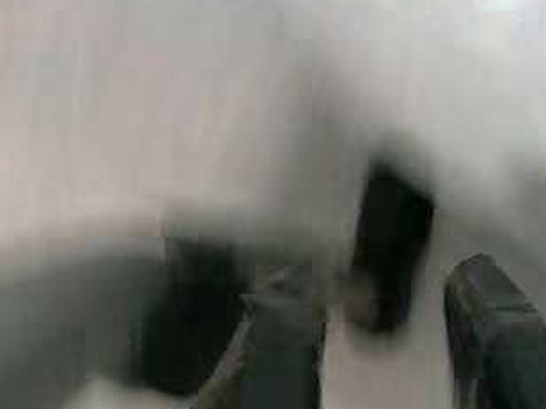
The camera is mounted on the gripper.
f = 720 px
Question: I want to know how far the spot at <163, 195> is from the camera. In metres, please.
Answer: 0.768

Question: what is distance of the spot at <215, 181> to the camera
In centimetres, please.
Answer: 72.6

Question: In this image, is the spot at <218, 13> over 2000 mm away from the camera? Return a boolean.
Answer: false

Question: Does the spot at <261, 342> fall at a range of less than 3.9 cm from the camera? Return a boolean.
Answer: false

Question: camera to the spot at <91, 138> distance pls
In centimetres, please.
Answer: 82.0

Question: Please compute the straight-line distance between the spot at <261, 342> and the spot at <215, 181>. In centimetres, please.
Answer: 64.9

